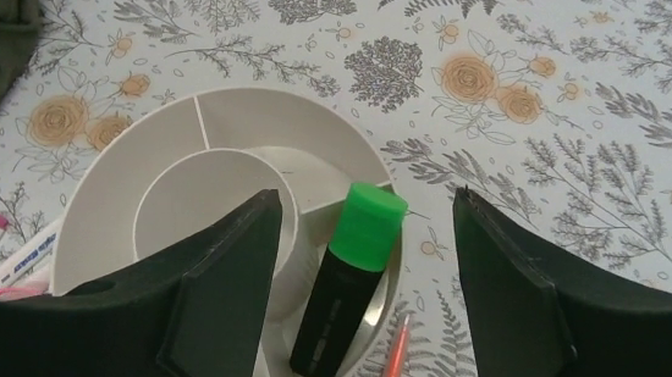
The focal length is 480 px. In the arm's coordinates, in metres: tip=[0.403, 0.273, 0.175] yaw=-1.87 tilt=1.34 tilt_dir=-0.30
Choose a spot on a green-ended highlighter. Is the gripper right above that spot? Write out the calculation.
Green-ended highlighter: at (365, 234)
Going straight down, the gripper lands at: (365, 244)
Offset right in the image ~ 0.000 m
Offset up in the image ~ 0.004 m
Image right, in the arm's axes = (cos(yaw), sin(yaw)) = (cos(-1.87), sin(-1.87)) = (-0.295, -0.956)
Image up, in the arm's axes = (-sin(yaw), cos(yaw)) = (0.956, -0.295)
Move = offset right * image right + offset up * image up = 0.000 * (-0.295, -0.956) + 0.004 * (0.956, -0.295) = (0.004, -0.001) m
New position = tip + move = (0.403, 0.273) + (0.004, -0.001) = (0.407, 0.272) m
Distance to move = sqrt(0.004**2 + (-0.001)**2) = 0.004 m
Lined up (within 0.02 m)? 0.004 < 0.02, so yes
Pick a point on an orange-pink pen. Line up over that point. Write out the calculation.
Orange-pink pen: at (396, 356)
Going straight down, the gripper lands at: (365, 244)
Offset right in the image ~ 0.018 m
Offset up in the image ~ -0.037 m
Image right, in the arm's axes = (cos(yaw), sin(yaw)) = (cos(-1.87), sin(-1.87)) = (-0.295, -0.956)
Image up, in the arm's axes = (-sin(yaw), cos(yaw)) = (0.956, -0.295)
Move = offset right * image right + offset up * image up = 0.018 * (-0.295, -0.956) + (-0.037) * (0.956, -0.295) = (-0.041, -0.006) m
New position = tip + move = (0.403, 0.273) + (-0.041, -0.006) = (0.362, 0.267) m
Distance to move = sqrt((-0.041)**2 + (-0.006)**2) = 0.041 m
Lined up before the move (within 0.02 m)? 0.041 >= 0.02, so no
